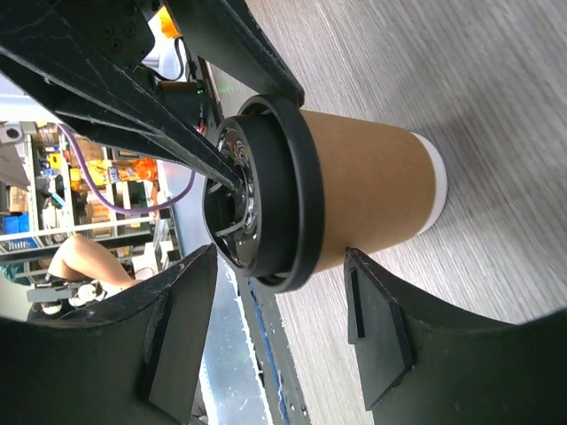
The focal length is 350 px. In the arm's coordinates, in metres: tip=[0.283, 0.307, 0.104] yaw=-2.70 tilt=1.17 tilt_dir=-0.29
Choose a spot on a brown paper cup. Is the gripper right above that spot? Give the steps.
Brown paper cup: at (384, 176)
Where the gripper would land: (278, 254)
Offset right in the picture ~ 0.020 m
Offset up in the picture ~ 0.034 m
Picture right, in the arm's axes = (cos(yaw), sin(yaw)) = (cos(-2.70), sin(-2.70)) = (-0.904, -0.427)
Picture up, in the arm's axes = (-sin(yaw), cos(yaw)) = (0.427, -0.904)
Move = offset right * picture right + offset up * picture up = 0.020 * (-0.904, -0.427) + 0.034 * (0.427, -0.904) = (-0.004, -0.039) m
Target = tip + move = (0.283, 0.307) + (-0.004, -0.039) = (0.279, 0.268) m
Length of the move = sqrt((-0.004)**2 + (-0.039)**2) = 0.039 m
Lined up (within 0.02 m)? 0.039 >= 0.02, so no
